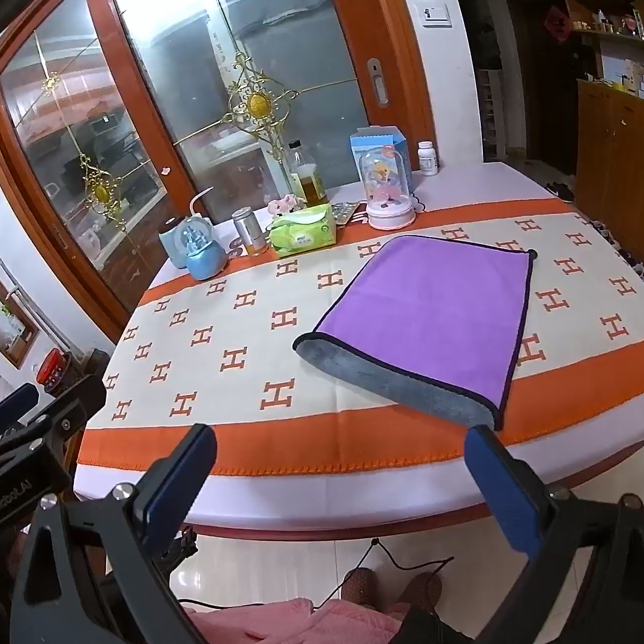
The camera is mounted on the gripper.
- Once the photo is flipped left to right, which side of the frame holds the purple towel at pixel <426, 329>, right or left?
- left
- Of the two sideways gaps around the purple towel at pixel <426, 329>, is the gap to the left border the smaller one?
- no
